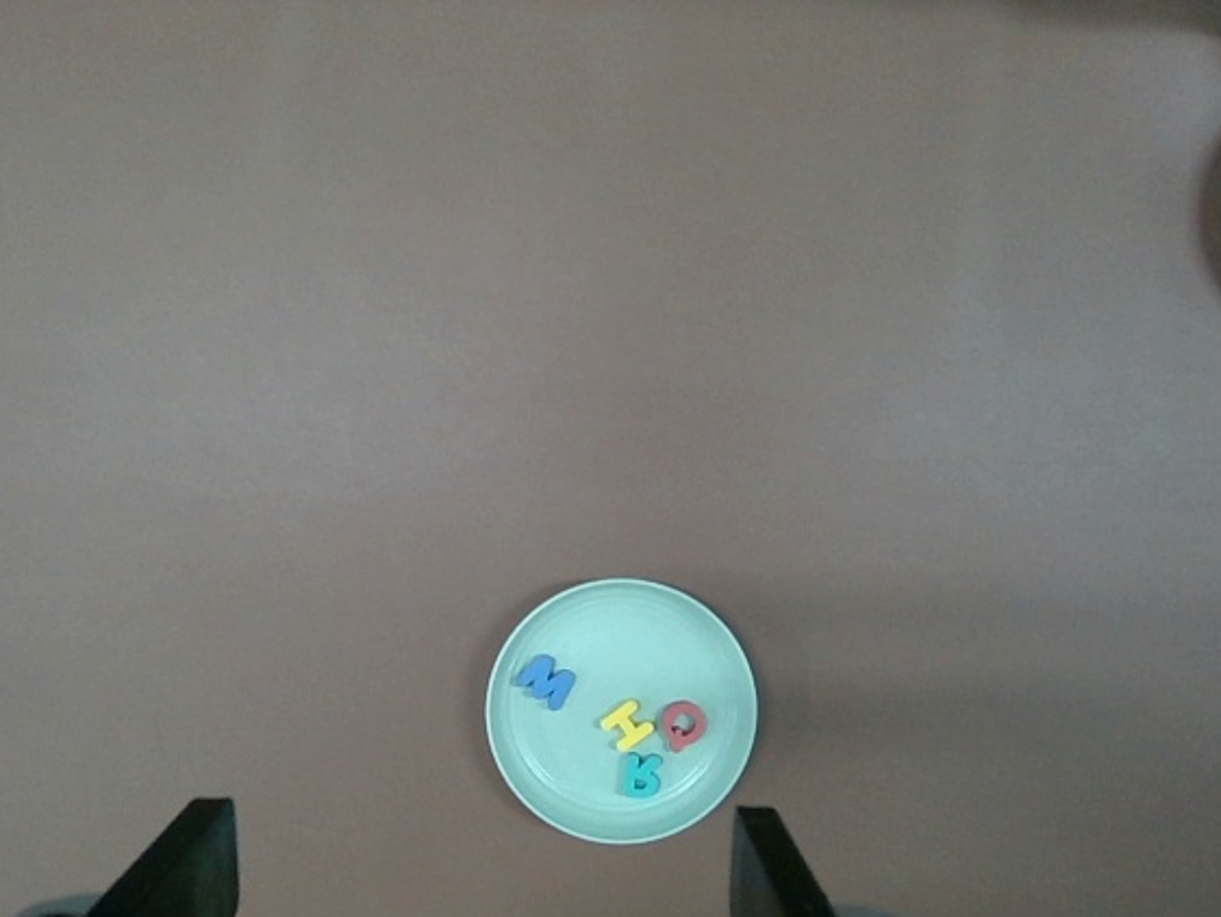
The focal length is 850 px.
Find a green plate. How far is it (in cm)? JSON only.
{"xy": [635, 639], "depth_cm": 63.9}
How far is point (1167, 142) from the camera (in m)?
0.622
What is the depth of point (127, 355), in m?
0.633
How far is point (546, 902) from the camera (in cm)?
65.5
